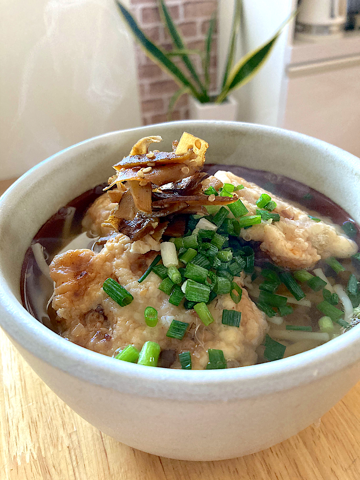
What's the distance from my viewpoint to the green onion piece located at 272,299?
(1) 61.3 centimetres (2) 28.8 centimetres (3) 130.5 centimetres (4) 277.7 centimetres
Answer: (2)
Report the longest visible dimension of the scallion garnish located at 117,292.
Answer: 1.5 centimetres
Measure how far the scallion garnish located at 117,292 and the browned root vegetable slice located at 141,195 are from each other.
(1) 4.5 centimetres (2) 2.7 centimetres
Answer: (1)
